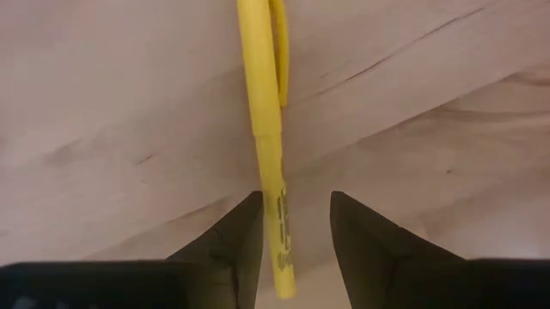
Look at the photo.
point (x=417, y=229) minus point (x=134, y=99) depth:
2.2 cm
point (x=226, y=243) observed depth:
6.5 cm
point-to-point distance point (x=393, y=123)–point (x=149, y=40):
10.1 cm
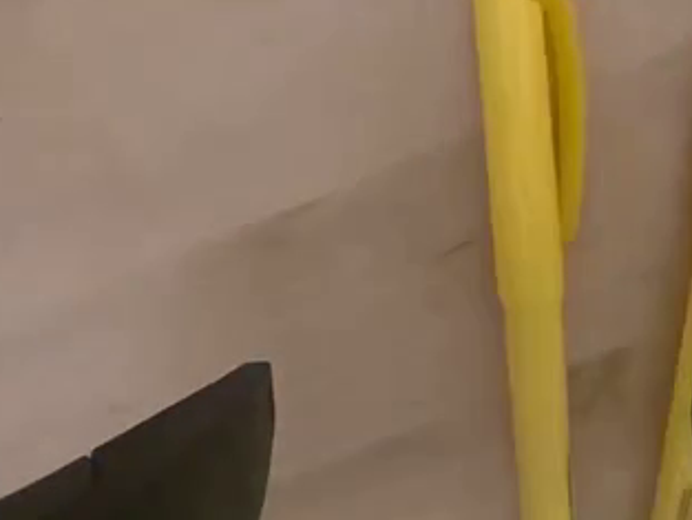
point (x=567, y=370) observed depth:
12.8 cm
point-to-point distance point (x=246, y=102)–point (x=279, y=516):
7.7 cm
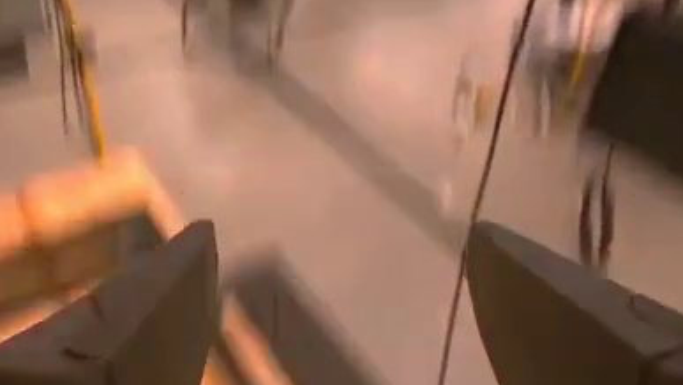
point (x=590, y=9) observed depth:
293.9 cm
point-to-point distance point (x=590, y=9)–point (x=540, y=369):
324.5 cm
